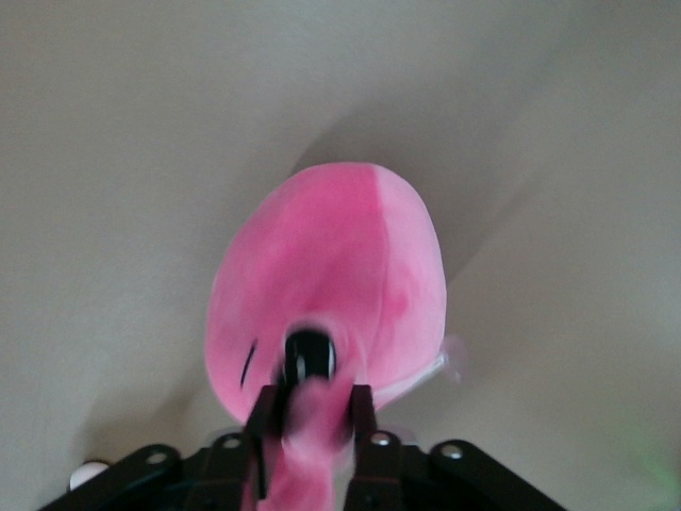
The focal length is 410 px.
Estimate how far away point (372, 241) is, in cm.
20.8
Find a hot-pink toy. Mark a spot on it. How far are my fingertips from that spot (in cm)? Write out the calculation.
Where the fingertips would meet: at (315, 407), depth: about 16.4 cm
Hot-pink toy: at (330, 295), depth: about 20.5 cm
Ahead = object depth - fingertip depth = 20.5 - 16.4 = 4.1 cm
Right of the fingertips: about 0.4 cm
Down from the fingertips: about -4.1 cm
Total distance = sqrt(ahead^2 + right^2 + down^2) = sqrt(4.1^2 + 0.4^2 + (-4.1)^2) = 5.8 cm
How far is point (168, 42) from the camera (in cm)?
26.7
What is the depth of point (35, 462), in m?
0.41
